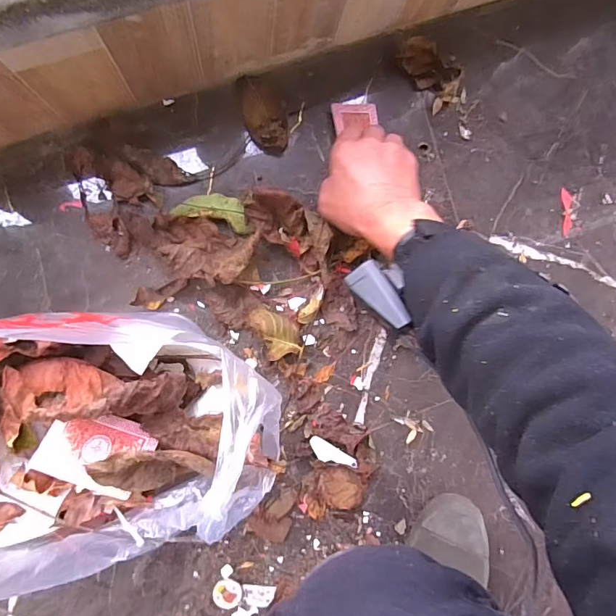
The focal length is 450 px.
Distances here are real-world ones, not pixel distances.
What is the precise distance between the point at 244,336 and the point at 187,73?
0.926 ft

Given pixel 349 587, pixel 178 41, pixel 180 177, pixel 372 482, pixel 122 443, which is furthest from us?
pixel 372 482

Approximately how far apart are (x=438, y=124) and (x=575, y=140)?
7.02 inches

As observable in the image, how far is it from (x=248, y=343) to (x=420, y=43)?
15.26 inches

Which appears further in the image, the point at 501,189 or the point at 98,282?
the point at 501,189

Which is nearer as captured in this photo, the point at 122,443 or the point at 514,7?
the point at 122,443

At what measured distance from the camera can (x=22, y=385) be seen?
323mm

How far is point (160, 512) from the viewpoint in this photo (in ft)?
1.150

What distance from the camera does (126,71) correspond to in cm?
42.2

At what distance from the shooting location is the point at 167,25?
1.245ft

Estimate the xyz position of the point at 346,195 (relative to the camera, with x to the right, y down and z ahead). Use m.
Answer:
(0.036, -0.106, 0.424)

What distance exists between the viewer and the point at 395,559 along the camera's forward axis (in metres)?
0.227

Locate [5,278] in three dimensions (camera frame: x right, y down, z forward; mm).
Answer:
(-326, -31, 479)

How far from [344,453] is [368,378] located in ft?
0.303

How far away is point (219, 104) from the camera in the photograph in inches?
19.70

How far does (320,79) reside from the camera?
509 millimetres

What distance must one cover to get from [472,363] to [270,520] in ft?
1.067

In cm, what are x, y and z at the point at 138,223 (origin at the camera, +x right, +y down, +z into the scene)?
(-17.7, -8.7, 46.5)

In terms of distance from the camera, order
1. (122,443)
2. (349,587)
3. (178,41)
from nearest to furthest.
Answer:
(349,587) < (122,443) < (178,41)

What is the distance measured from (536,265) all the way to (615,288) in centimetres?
11.6

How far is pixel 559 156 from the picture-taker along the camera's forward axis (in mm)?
556

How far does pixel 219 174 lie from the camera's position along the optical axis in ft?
1.651

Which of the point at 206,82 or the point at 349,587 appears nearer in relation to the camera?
the point at 349,587
